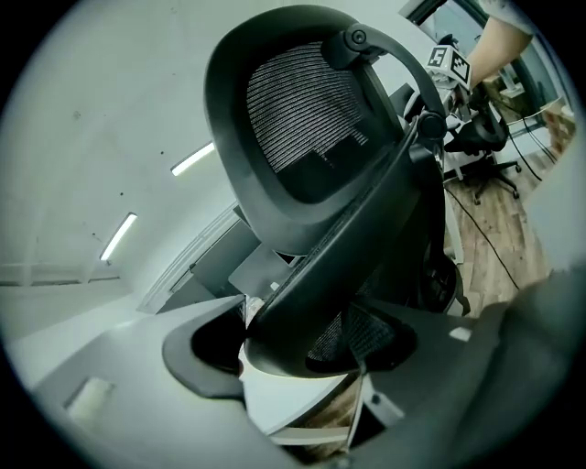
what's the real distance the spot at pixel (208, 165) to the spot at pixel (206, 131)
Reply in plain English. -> About 0.75m.
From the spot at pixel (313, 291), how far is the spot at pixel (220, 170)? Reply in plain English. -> Around 3.38m.
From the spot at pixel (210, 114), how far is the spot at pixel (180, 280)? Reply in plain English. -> Approximately 3.59m.
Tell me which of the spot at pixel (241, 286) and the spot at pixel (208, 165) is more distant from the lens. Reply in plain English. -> The spot at pixel (208, 165) is the more distant one.
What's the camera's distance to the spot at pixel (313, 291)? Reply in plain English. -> 0.09m or so.
